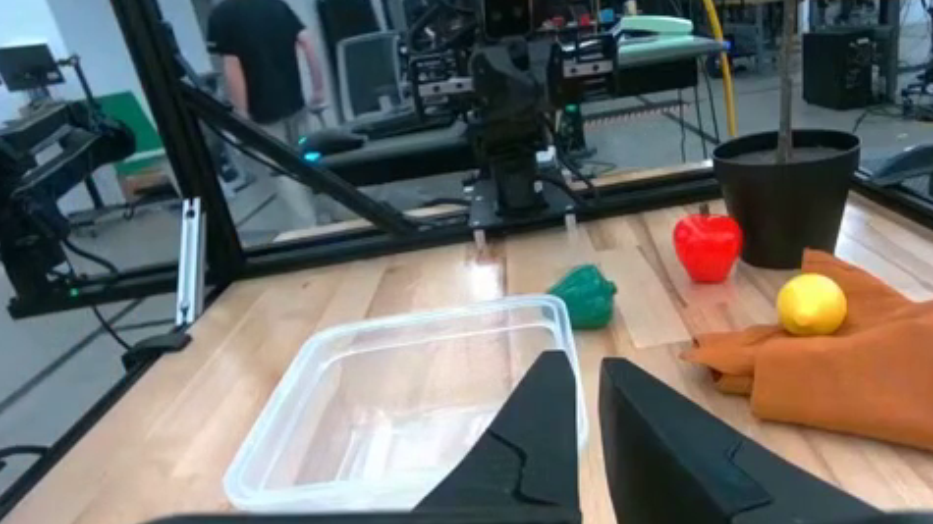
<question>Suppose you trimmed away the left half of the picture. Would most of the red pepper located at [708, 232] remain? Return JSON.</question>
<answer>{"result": "yes"}</answer>
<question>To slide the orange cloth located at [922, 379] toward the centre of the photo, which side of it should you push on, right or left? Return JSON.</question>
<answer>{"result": "right"}</answer>
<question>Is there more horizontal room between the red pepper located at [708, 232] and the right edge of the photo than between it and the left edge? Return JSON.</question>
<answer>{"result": "no"}</answer>
